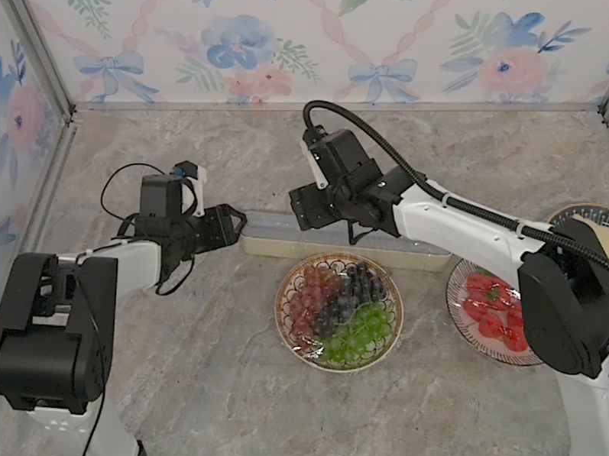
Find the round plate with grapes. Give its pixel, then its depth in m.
(341, 296), 0.896 m
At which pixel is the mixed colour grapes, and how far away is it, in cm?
(325, 298), 92.6 cm
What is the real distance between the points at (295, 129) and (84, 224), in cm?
45.4
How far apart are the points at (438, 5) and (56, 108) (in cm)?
82.9
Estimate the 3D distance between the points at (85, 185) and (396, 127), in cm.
64.2
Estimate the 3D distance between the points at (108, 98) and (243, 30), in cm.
36.2
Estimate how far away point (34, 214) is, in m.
1.12
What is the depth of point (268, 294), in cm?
97.2
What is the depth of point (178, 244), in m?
0.78
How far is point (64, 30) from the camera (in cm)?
112.6
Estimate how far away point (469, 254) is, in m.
0.62
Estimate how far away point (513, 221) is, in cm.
59.5
